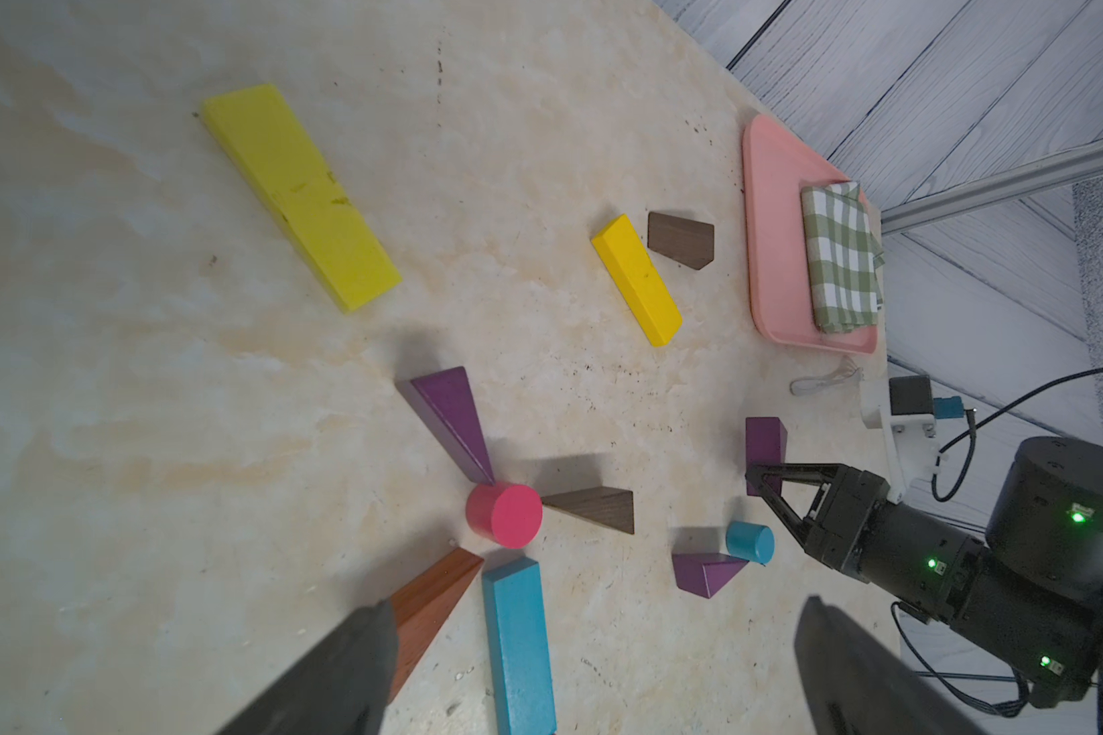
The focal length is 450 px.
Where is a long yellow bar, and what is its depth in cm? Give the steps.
Position in the image: (252, 124)
Edge pixels: (271, 212), (331, 172)
Apparent size = √((331 − 271)² + (212 − 172)²) = 72 px
Physical size ≈ 2.9 cm
Depth = focal length × physical size / apparent size = 450 × 2.9 / 72 = 18.1 cm
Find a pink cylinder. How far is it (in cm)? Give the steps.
Position in the image: (503, 506)
Edge pixels: (465, 509), (541, 519)
Apparent size = √((541 − 465)² + (519 − 509)²) = 77 px
Physical size ≈ 4.0 cm
Depth = focal length × physical size / apparent size = 450 × 4.0 / 77 = 23.4 cm
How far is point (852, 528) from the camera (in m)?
0.289
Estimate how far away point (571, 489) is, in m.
0.289
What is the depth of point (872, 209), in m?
0.697
